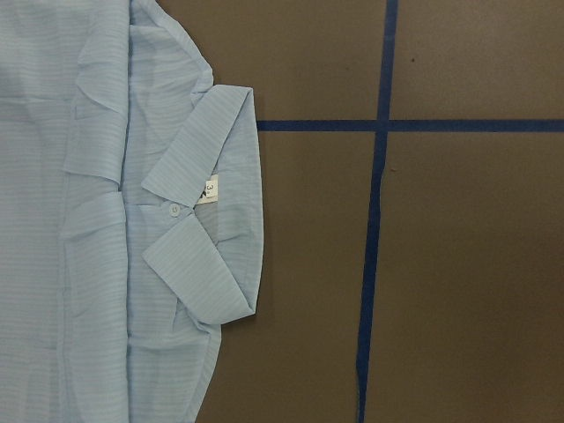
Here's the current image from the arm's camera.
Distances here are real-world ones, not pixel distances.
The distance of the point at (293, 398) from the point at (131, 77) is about 33.9 cm.
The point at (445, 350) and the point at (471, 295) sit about 4.4 cm from each other.
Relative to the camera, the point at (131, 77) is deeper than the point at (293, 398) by 9.2 cm.
